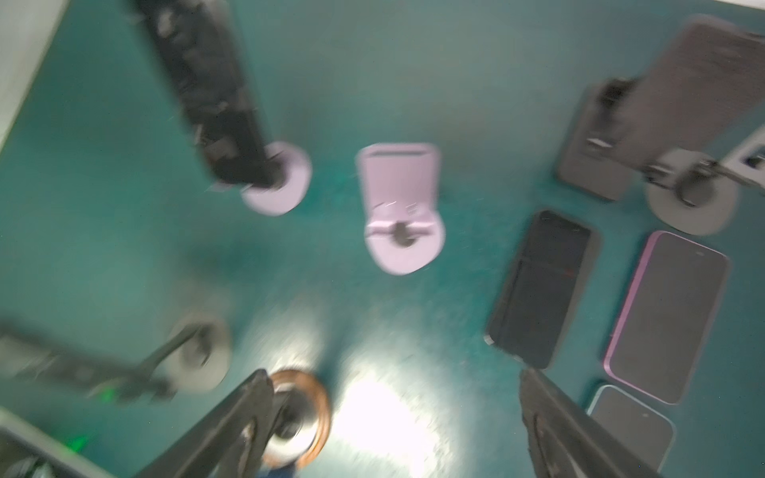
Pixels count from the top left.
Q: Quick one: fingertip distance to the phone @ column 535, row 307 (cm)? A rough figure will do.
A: The separation between the fingertips and the phone @ column 535, row 307 measures 25 centimetres.
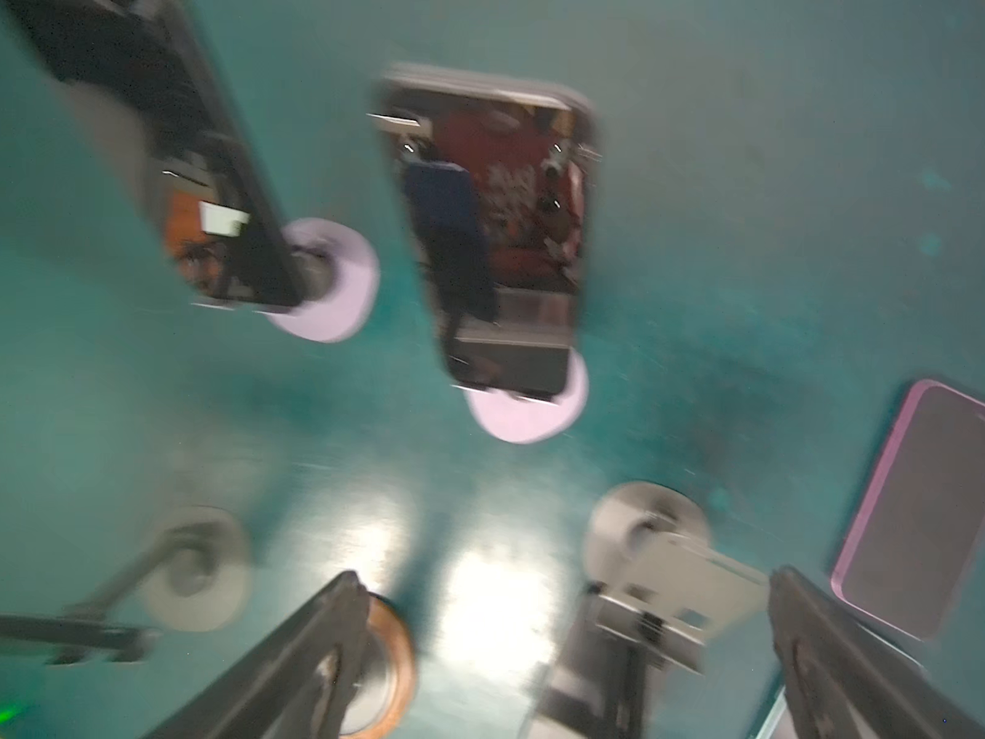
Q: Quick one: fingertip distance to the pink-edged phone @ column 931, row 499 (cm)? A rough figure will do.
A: The separation between the fingertips and the pink-edged phone @ column 931, row 499 measures 31 centimetres.
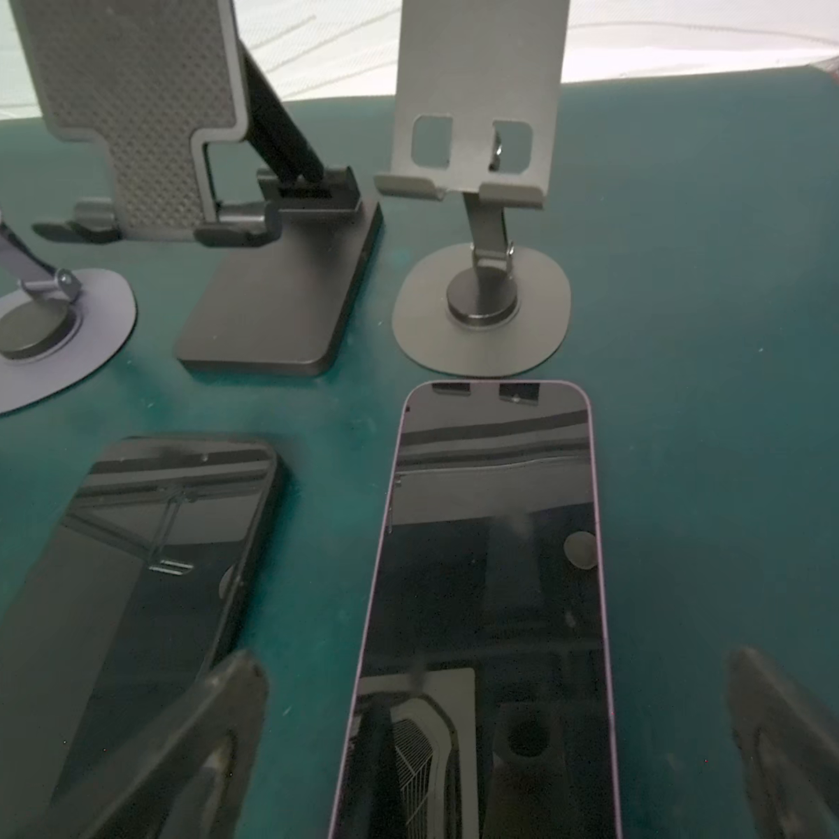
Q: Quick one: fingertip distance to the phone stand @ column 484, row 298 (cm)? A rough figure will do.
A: The separation between the fingertips and the phone stand @ column 484, row 298 measures 17 centimetres.
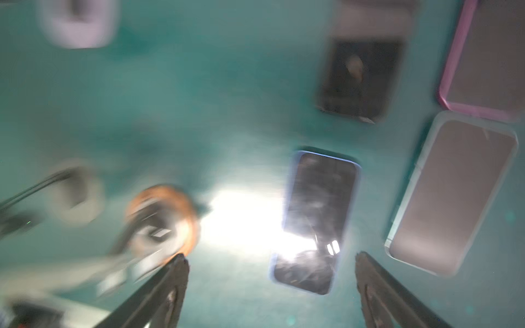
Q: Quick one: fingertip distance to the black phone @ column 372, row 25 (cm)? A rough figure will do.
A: The separation between the fingertips and the black phone @ column 372, row 25 measures 23 centimetres.
